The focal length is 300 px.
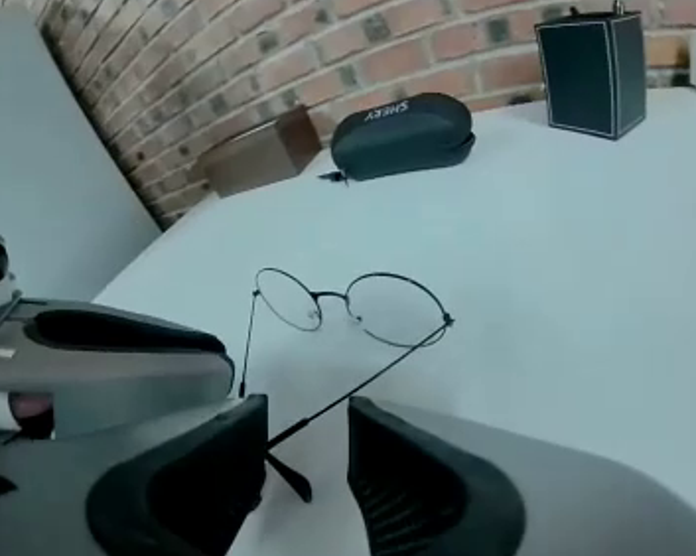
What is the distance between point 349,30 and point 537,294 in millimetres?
468

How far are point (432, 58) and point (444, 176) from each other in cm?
25.0

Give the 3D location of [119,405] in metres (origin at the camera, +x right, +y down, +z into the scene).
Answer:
(-0.077, 0.046, 0.081)

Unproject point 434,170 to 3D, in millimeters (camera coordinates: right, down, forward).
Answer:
(98, -117, 316)

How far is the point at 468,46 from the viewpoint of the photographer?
0.365 metres

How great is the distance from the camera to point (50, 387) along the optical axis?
6.3 centimetres

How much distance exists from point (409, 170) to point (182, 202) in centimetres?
72.1

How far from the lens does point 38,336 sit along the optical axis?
0.249 feet

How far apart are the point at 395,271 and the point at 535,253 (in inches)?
3.81

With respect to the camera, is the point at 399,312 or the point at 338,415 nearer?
the point at 338,415

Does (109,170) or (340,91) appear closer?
(340,91)

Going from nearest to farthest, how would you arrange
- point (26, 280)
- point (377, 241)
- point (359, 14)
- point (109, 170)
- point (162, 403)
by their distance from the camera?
1. point (162, 403)
2. point (377, 241)
3. point (359, 14)
4. point (26, 280)
5. point (109, 170)

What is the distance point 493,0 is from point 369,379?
50.5cm

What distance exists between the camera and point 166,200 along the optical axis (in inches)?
31.06

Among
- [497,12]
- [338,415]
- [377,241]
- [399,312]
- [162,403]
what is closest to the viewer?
[162,403]

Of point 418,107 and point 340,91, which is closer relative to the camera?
point 418,107

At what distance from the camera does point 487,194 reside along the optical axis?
0.251 meters

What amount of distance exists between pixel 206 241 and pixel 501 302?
1.272 ft

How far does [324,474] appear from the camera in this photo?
13.3 cm

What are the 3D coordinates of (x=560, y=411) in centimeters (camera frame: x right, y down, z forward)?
(9.6, 6.0, 11.7)

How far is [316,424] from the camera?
0.154m

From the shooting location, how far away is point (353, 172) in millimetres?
345

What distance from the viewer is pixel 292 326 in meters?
0.216
